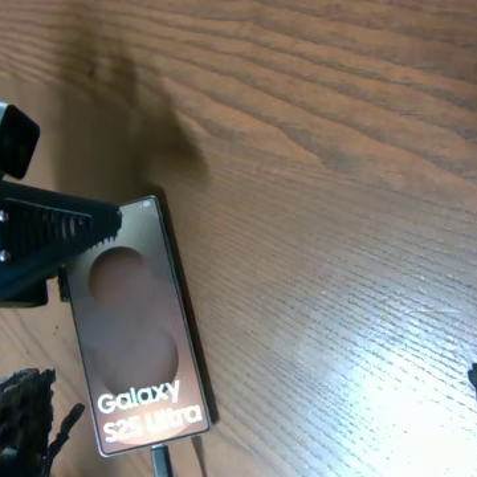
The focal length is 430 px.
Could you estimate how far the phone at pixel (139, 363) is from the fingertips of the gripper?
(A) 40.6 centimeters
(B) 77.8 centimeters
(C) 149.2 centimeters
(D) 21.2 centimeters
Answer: D
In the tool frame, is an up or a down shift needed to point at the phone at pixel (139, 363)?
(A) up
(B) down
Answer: B
